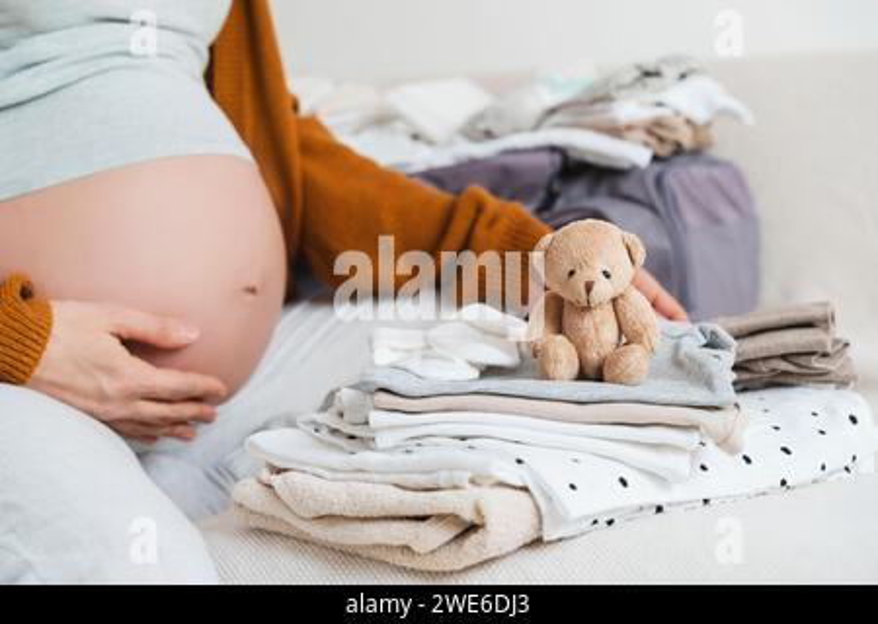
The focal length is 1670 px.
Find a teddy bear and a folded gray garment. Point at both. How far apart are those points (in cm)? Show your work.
Teddy bear: at (592, 307), depth ≈ 129.0 cm
Folded gray garment: at (664, 385), depth ≈ 129.7 cm
Offset in the image plane ≈ 8.3 cm
Depth offset = 129.7 − 129.0 = 0.7 cm
Distance = √(offset in the image plane² + depth offset²) = √(8.3² + 0.7²) = 8.3 cm
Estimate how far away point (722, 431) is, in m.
1.262
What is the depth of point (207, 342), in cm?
169.0
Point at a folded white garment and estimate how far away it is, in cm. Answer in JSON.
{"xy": [521, 437], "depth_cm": 127.9}
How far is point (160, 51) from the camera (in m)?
1.794
